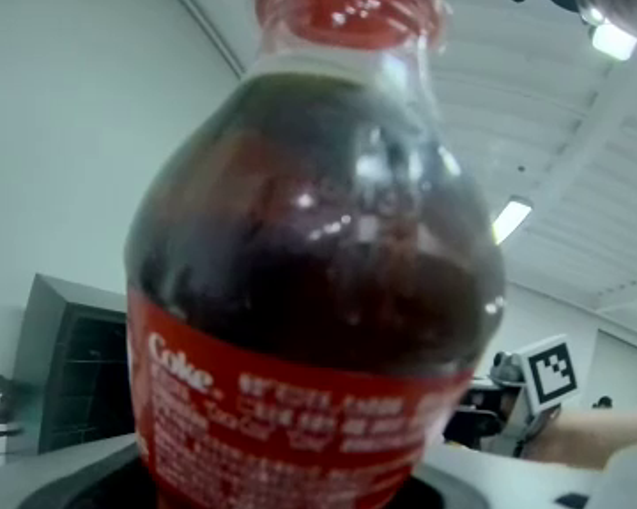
1. Let me check the distance from pixel (149, 149) to pixel (84, 356). (Unit: centimeters) Reply in plain English.
Straight line: 103.4 cm.
2. Where along the depth axis is pixel (84, 356), counting from the camera (centimeters)? Reply in plain English.
That's 55.2 cm.
3. Estimate the distance between the camera and pixel (130, 193). (Unit: centimeters) Reply in plain English.
Its depth is about 107.6 cm.
